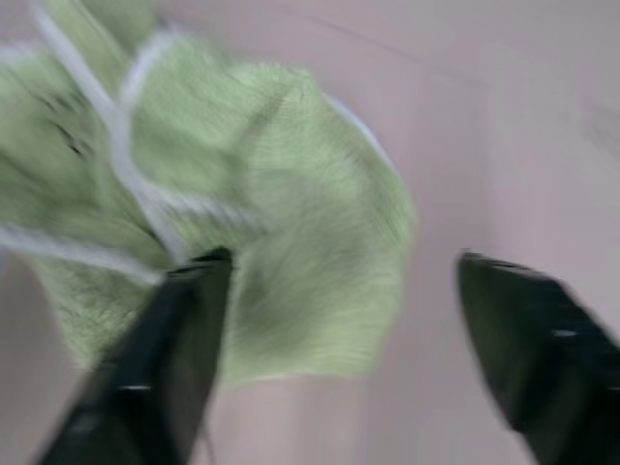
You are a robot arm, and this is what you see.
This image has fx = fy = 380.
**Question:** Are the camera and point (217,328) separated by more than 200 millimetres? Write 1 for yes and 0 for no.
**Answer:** 0

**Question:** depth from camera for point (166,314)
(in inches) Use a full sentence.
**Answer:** The distance from the camera to point (166,314) is 2.6 inches.

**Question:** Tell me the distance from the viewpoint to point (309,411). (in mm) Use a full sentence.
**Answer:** Looking through the camera, point (309,411) is about 143 millimetres away.

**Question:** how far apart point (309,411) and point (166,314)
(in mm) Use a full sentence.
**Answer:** Measured in 3D, the distance from point (309,411) to point (166,314) is 98 millimetres.

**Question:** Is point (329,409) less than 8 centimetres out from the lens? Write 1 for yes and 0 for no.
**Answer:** 0

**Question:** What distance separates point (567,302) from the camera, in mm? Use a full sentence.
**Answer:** The camera is separated from point (567,302) by 70 millimetres.

